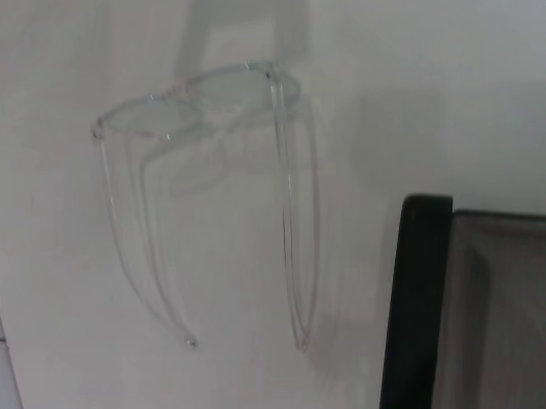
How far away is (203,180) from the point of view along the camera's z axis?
0.383m

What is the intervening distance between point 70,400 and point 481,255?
30.5 centimetres

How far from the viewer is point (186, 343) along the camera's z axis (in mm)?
375

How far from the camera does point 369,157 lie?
1.028 ft

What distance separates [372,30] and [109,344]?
261 mm

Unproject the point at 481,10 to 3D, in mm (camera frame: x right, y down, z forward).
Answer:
(95, -89, 289)

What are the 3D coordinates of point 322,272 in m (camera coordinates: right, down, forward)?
(0.025, 0.035, 0.322)

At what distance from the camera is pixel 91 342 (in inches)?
16.94

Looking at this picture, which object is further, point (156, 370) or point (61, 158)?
point (61, 158)

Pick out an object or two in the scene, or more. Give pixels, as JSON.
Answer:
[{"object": "glasses", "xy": [231, 93]}]

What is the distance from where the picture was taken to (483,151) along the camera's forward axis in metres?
0.279

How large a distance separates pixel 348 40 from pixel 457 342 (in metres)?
0.162

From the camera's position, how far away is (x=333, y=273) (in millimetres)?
318

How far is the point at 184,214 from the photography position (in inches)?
15.31

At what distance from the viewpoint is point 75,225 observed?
1.506 feet

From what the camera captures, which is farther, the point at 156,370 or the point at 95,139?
the point at 95,139

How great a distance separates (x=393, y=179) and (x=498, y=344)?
0.289 feet

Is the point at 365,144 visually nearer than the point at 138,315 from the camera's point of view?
Yes
